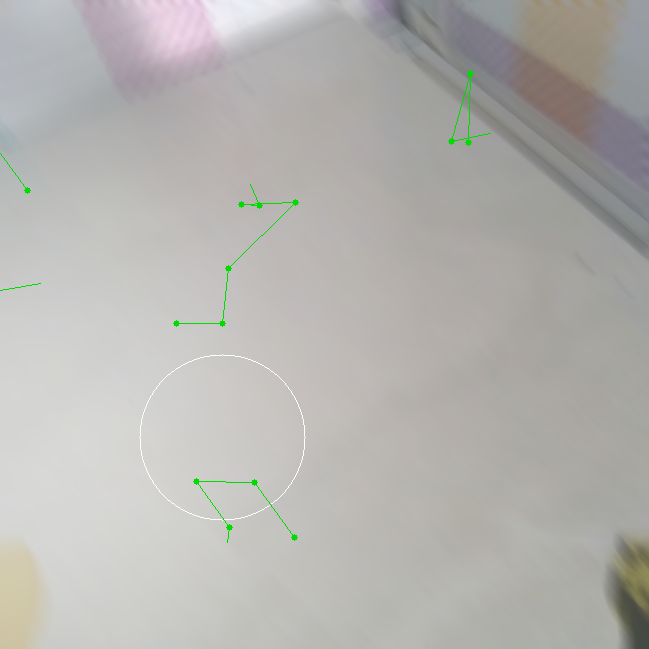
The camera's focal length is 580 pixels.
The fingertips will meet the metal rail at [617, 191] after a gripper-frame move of 16 cm right, 1 cm up and 26 cm forward.
